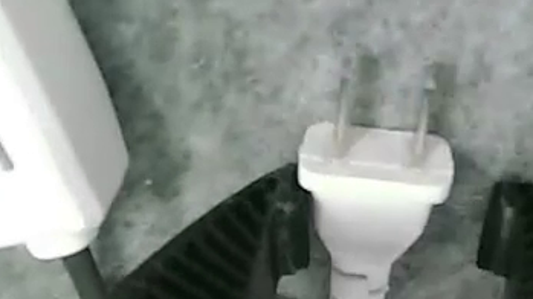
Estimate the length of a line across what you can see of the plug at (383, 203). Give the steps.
Actual size ≈ 2.2 cm
Edges: (316, 217), (449, 190)
Apparent size = sqrt((449 - 316)^2 + (217 - 190)^2) = 136 px
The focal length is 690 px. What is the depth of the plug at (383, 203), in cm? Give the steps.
Distance from the camera = focal length * actual size / apparent size = 690 * 2.2 / 136 = 11.2 cm
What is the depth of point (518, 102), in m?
0.114
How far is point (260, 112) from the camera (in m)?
0.115
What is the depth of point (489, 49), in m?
0.110
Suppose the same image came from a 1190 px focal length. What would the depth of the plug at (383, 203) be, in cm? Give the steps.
Distance from the camera = focal length * actual size / apparent size = 1190 * 2.2 / 136 = 19.2 cm
